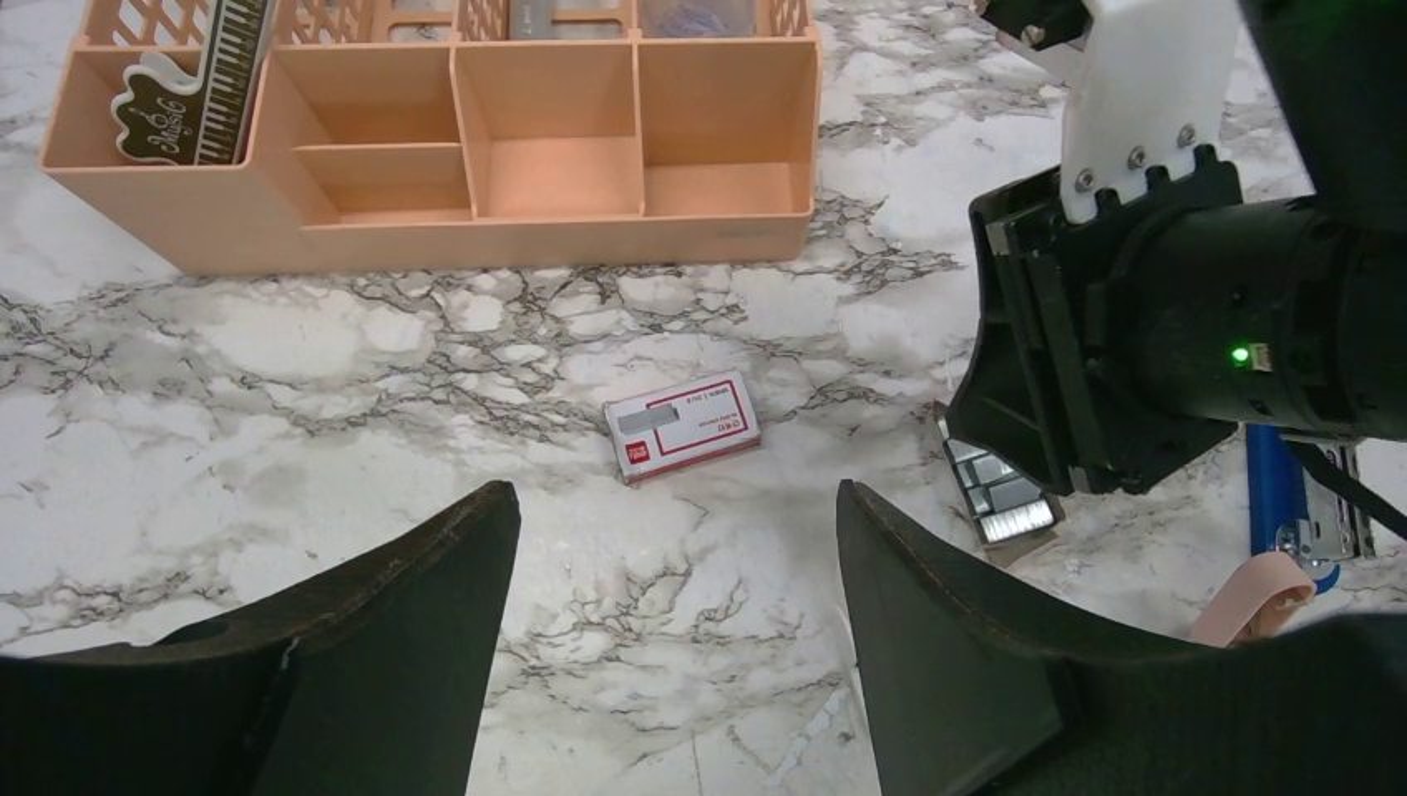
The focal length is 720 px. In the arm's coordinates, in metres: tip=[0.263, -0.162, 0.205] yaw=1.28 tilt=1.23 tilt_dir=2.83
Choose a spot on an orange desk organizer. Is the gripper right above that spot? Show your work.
Orange desk organizer: at (472, 150)
Where the gripper would land: (673, 594)
Offset right in the picture ≈ -0.096 m
Offset up in the picture ≈ 0.195 m
Picture right, in the arm's axes = (cos(yaw), sin(yaw)) = (cos(1.28), sin(1.28)) = (0.287, 0.958)
Picture up, in the arm's axes = (-sin(yaw), cos(yaw)) = (-0.958, 0.287)
Move = offset right · picture right + offset up · picture up = -0.096 · (0.287, 0.958) + 0.195 · (-0.958, 0.287) = (-0.214, -0.036) m
Goal = tip + move = (0.263, -0.162) + (-0.214, -0.036) = (0.049, -0.198) m
Distance to move = √((-0.214)² + (-0.036)²) = 0.217 m
Lined up (within 0.02 m)? 0.217 ≥ 0.02, so no
